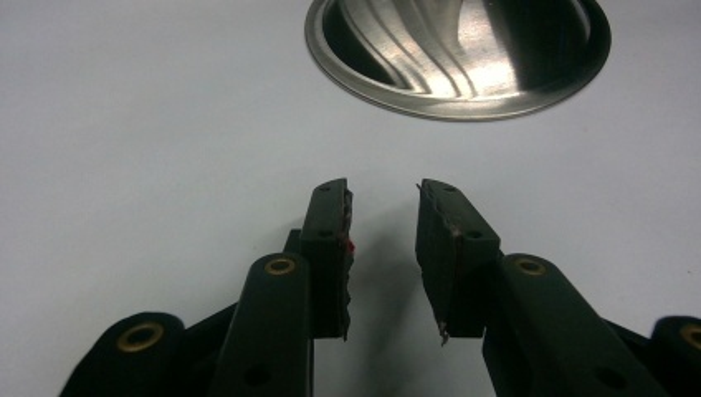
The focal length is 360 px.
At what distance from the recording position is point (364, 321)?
104mm

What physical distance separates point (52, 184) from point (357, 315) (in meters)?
0.13

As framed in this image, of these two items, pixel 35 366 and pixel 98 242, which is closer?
pixel 35 366

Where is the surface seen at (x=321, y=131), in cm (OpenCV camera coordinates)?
(-1.2, -2.7, 14.5)

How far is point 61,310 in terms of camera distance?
0.364 feet

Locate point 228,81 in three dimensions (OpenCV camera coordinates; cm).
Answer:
(-5.6, -5.4, 16.6)

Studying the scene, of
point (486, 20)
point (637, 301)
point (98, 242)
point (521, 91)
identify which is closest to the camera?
point (637, 301)

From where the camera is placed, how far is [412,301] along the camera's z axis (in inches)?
4.16

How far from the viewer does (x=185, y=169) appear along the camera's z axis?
13.9cm

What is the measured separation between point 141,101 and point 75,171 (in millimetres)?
42

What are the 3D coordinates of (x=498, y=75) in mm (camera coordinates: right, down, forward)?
(63, -53, 151)

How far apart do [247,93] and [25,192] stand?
0.308ft

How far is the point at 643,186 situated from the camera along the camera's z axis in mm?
122

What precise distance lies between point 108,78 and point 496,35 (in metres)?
0.19

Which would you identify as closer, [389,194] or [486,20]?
[389,194]

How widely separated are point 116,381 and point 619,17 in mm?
235

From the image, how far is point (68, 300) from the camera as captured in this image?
0.370 feet

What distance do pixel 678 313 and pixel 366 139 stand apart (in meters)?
0.11

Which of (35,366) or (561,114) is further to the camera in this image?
(561,114)

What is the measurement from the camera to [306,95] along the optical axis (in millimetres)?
157

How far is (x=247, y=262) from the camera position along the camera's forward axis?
0.380 feet

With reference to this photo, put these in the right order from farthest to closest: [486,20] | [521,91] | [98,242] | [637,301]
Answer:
1. [486,20]
2. [521,91]
3. [98,242]
4. [637,301]

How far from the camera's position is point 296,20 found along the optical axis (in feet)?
0.62
